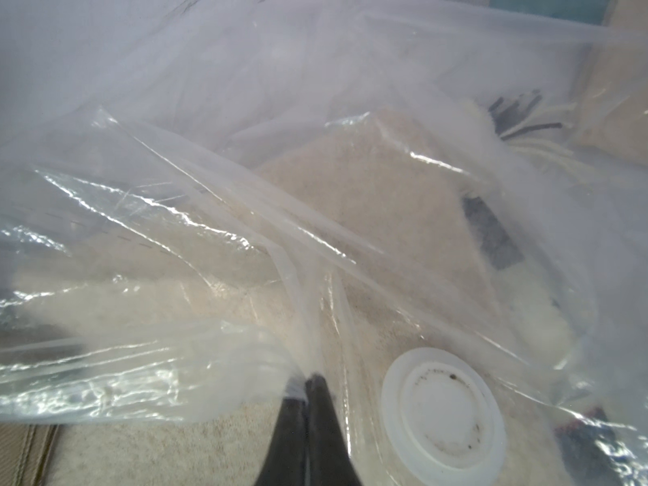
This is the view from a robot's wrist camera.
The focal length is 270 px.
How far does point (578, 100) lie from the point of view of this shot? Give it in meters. 0.224 meters
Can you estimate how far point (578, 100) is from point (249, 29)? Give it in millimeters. 286 millimeters
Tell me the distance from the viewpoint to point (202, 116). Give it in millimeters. 249 millimeters
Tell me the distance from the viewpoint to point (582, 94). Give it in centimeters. 22.4 centimeters
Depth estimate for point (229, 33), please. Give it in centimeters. 26.1 centimeters
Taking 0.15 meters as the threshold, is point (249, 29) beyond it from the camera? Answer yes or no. yes
